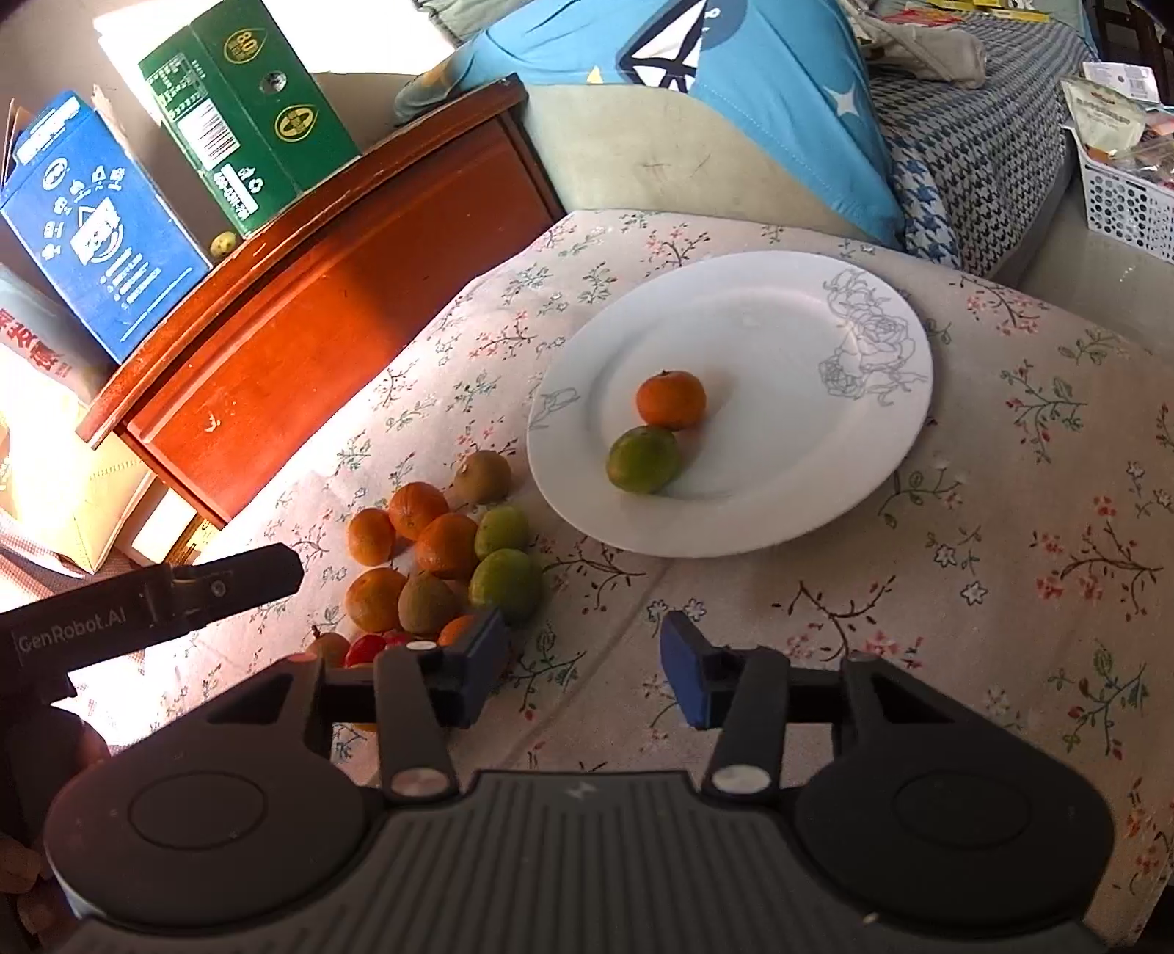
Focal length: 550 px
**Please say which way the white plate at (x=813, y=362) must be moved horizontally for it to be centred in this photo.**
left

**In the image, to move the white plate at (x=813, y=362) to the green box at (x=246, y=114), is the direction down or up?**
up

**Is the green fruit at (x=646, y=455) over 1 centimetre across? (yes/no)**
yes

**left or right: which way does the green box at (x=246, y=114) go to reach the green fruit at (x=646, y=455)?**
right

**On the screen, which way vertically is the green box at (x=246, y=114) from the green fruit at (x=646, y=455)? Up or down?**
up

